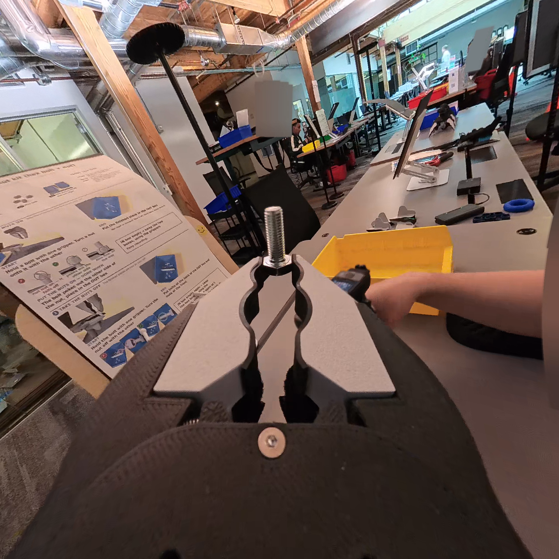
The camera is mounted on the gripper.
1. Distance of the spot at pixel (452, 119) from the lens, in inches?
69.9
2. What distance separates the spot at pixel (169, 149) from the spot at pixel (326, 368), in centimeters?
581.5
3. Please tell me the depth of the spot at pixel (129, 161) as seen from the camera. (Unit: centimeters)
414.4
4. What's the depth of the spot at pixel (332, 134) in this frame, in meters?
4.382
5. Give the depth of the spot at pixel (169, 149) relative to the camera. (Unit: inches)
186.3
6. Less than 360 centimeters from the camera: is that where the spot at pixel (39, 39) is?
yes
